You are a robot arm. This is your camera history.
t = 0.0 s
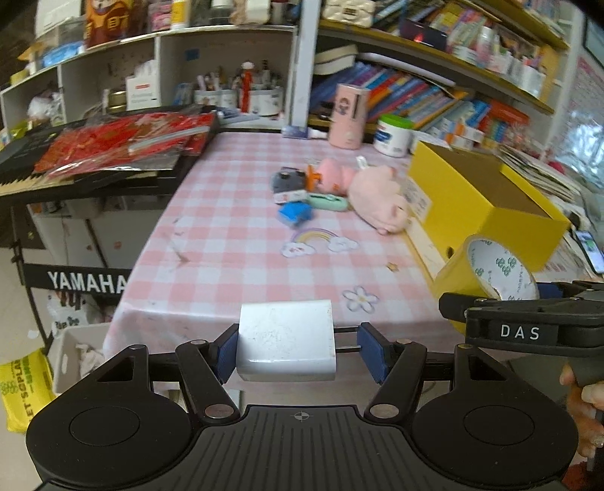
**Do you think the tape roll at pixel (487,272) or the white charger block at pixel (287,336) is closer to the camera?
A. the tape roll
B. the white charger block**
B

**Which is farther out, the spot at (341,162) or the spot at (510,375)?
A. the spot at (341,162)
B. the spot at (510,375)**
A

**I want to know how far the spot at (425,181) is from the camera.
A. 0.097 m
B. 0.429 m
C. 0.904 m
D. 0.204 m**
B

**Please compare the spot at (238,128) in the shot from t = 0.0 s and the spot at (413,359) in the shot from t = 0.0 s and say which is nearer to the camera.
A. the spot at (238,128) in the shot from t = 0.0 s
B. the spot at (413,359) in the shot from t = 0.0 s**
B

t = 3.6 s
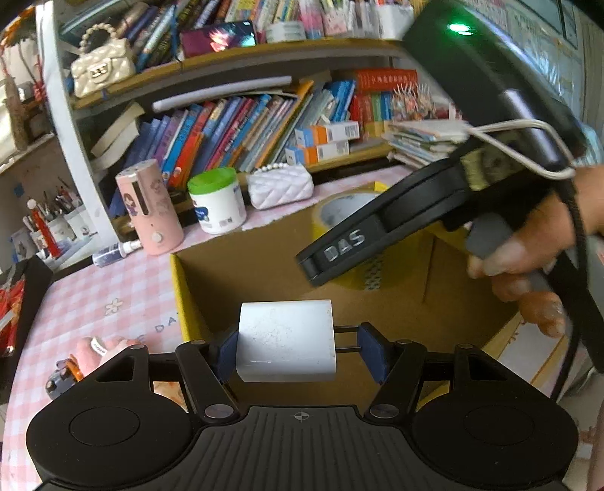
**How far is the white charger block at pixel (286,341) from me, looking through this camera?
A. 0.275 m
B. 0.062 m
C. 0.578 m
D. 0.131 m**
D

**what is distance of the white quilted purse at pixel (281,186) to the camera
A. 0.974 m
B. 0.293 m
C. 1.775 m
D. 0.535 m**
D

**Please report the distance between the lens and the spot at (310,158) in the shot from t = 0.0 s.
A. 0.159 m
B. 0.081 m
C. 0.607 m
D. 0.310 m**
C

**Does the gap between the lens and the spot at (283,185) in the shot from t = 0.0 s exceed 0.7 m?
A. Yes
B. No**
B

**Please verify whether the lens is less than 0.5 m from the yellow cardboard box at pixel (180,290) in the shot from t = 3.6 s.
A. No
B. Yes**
B

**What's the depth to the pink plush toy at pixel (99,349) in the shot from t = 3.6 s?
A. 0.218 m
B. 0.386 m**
A

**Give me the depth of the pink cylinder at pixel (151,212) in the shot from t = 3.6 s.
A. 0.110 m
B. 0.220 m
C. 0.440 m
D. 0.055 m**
C

